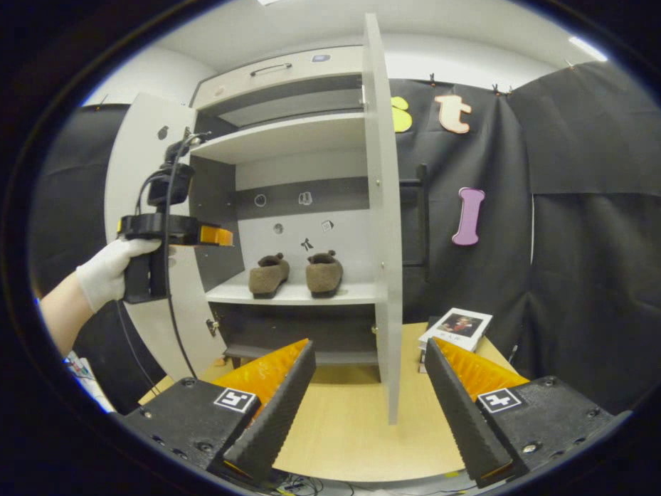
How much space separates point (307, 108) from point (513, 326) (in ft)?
4.88

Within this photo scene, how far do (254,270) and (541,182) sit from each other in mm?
1170

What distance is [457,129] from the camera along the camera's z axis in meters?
0.81

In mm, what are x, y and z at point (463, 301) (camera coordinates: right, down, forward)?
(624, 290, 920)

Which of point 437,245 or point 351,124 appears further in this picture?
point 437,245

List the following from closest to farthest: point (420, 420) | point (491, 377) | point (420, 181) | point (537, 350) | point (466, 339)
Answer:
point (491, 377)
point (420, 181)
point (420, 420)
point (466, 339)
point (537, 350)

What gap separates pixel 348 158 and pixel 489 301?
3.202 ft

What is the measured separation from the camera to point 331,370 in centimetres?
66.3

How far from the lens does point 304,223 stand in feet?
2.58

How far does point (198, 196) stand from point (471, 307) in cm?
122.0

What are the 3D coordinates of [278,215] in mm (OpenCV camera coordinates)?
(-187, -128, 791)

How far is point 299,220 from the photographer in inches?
31.00

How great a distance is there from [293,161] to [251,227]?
1.006 feet

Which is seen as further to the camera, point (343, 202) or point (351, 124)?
point (343, 202)

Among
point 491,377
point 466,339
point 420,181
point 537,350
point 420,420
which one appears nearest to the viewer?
point 491,377

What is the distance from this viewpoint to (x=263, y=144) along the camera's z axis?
1.842ft

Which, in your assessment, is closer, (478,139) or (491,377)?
(491,377)

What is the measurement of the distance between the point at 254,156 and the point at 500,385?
0.82 m

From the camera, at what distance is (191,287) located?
0.50 m

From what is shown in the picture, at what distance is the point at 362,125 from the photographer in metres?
0.47

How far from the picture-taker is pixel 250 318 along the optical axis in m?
0.80

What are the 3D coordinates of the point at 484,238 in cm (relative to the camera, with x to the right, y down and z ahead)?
(68.2, -5.7, 85.1)

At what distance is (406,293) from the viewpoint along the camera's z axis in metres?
0.97
